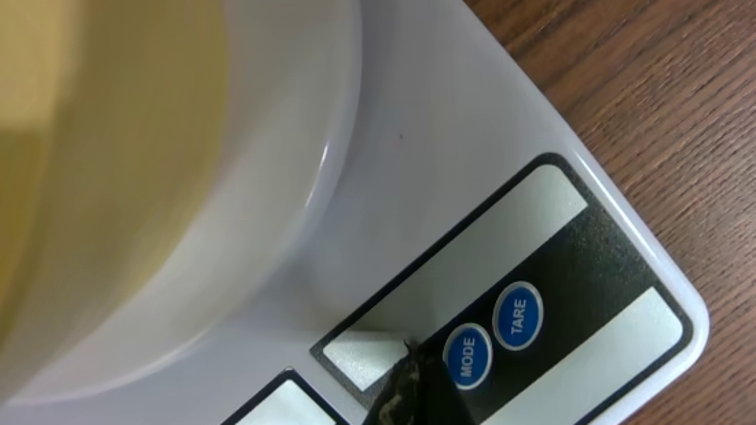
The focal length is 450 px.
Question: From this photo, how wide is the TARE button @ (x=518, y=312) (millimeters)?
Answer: 11 mm

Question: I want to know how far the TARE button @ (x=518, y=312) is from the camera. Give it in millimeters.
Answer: 98 mm

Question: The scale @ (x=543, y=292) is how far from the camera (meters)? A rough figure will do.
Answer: 0.10 m

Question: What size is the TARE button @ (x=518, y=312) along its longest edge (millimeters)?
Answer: 15 mm

